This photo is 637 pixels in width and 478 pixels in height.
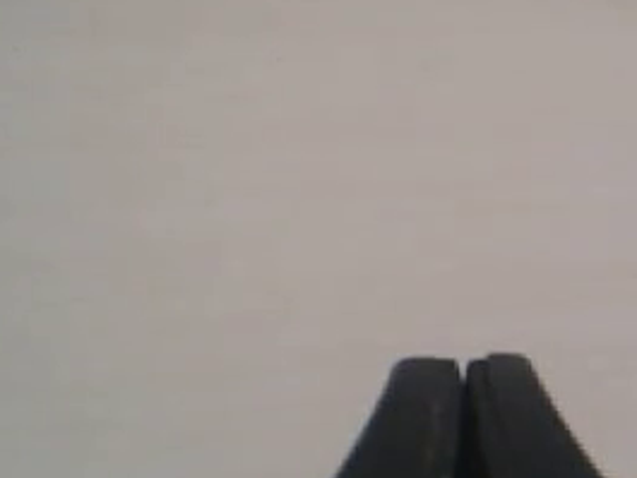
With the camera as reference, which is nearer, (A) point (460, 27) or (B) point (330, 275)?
(B) point (330, 275)

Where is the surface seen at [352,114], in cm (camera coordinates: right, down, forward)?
(1.4, -5.3, 50.4)

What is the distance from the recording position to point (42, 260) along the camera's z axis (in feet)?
1.417

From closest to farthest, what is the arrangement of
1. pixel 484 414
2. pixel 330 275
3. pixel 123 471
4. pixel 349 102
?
pixel 484 414 → pixel 123 471 → pixel 330 275 → pixel 349 102

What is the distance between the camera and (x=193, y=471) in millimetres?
358

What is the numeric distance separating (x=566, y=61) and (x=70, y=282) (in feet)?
0.797

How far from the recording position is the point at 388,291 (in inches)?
16.32

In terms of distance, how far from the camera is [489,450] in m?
0.097

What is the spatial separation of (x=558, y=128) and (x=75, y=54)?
220 mm

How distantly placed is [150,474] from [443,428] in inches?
10.54

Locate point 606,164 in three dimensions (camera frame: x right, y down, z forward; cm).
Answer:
(11.5, -2.9, 46.3)

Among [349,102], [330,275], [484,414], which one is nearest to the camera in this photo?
[484,414]

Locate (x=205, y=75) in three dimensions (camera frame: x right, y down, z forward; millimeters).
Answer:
(-50, -73, 530)

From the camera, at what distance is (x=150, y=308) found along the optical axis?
411 millimetres

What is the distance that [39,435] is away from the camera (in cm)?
36.9

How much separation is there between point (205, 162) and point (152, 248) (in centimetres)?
5.5

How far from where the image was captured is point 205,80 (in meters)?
0.526

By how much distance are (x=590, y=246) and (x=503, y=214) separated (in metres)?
0.036

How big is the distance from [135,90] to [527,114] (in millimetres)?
169

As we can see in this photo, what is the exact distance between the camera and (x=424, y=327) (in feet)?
1.309

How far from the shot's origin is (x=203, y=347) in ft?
1.300

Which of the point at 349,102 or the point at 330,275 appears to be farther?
the point at 349,102

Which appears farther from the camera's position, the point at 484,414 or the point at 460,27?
the point at 460,27
